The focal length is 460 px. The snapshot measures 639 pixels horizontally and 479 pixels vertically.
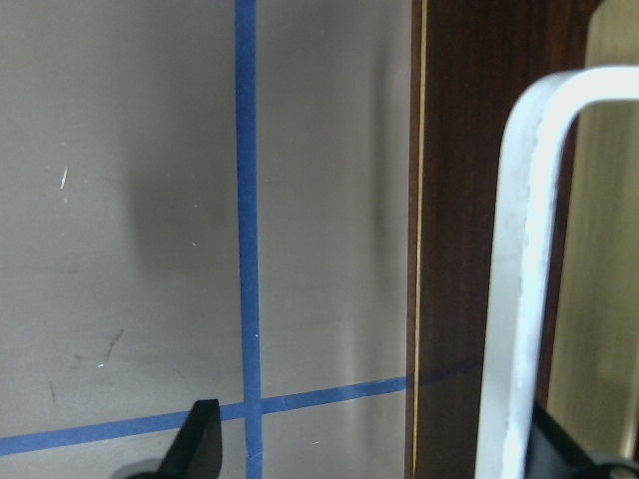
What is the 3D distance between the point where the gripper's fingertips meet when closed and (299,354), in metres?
0.120

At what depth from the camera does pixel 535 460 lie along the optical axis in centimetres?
12.4

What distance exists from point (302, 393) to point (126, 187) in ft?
0.514

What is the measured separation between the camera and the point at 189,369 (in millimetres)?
258

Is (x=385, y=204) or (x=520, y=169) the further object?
(x=385, y=204)

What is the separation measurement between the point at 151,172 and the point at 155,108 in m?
0.031

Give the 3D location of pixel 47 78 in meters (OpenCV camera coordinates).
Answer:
(-0.123, -0.073, 0.207)

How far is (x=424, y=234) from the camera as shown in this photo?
10.56 inches

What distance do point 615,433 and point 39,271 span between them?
24.5 centimetres

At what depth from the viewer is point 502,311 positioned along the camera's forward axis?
0.137 metres

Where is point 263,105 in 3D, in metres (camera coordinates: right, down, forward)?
(-0.031, -0.070, 0.239)

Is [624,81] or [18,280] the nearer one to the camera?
[624,81]

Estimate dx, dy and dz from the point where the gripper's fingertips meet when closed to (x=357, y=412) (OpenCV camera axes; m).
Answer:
(0.011, 0.053, 0.139)

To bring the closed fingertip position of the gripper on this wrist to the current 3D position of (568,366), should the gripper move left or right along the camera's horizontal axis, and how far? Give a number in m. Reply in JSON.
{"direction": "right", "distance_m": 0.067}

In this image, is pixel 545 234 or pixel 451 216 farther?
pixel 451 216

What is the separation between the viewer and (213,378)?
10.37 inches

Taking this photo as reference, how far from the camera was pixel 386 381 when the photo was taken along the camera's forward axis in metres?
0.301

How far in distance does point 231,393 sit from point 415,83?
20.6cm

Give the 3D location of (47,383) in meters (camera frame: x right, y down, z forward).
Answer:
(-0.140, 0.073, 0.236)

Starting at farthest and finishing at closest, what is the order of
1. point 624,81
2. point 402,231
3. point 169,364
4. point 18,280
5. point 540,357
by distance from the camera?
point 402,231, point 169,364, point 18,280, point 540,357, point 624,81

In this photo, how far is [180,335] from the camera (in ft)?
0.827

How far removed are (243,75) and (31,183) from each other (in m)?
0.112

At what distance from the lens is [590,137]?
5.28 inches

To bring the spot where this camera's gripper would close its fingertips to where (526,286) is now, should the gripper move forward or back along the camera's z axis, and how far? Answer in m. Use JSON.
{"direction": "back", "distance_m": 0.031}

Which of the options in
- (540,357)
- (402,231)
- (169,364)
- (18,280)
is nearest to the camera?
(540,357)

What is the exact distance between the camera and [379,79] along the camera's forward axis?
0.256 metres

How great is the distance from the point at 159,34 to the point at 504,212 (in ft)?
0.583
